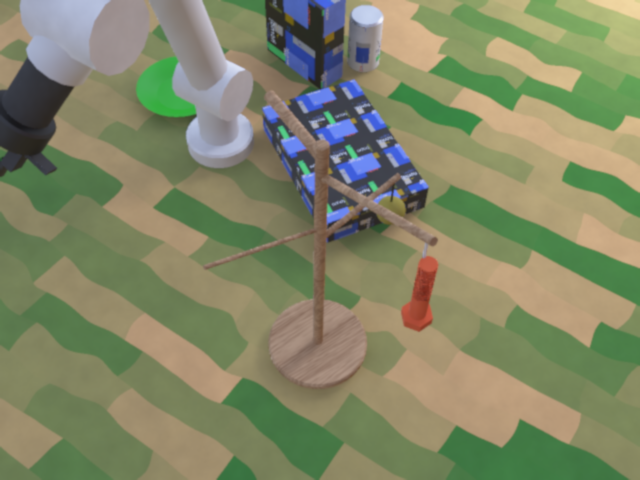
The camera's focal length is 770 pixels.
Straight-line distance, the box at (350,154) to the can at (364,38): 0.28m.
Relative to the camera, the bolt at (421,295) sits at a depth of 0.79m.
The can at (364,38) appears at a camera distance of 1.50m.
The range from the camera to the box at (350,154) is 1.37m.
